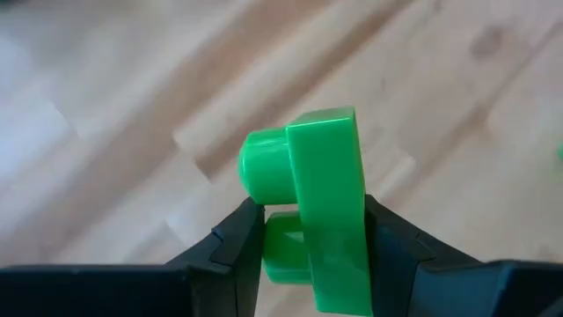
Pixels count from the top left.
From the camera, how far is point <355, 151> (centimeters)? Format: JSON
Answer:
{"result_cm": 7.8}
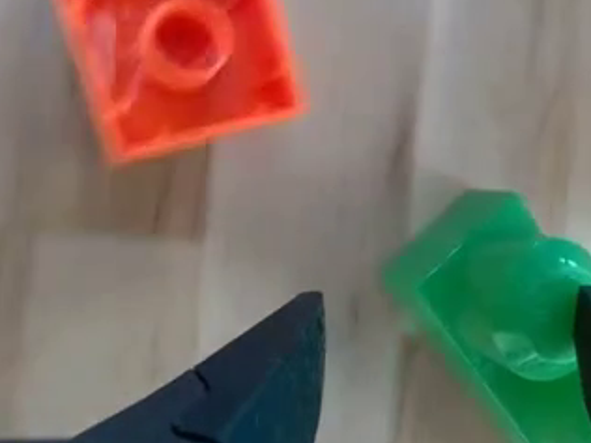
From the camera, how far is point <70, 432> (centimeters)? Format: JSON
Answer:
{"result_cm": 12.0}
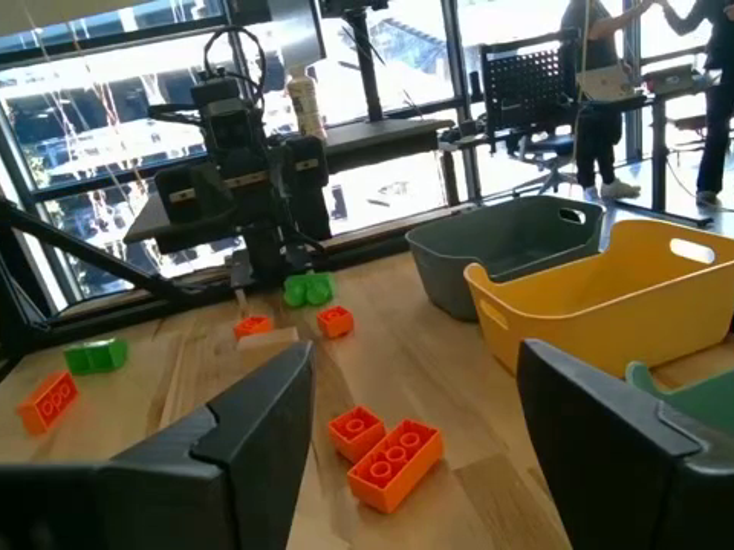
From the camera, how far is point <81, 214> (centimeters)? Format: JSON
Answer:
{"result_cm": 318.7}
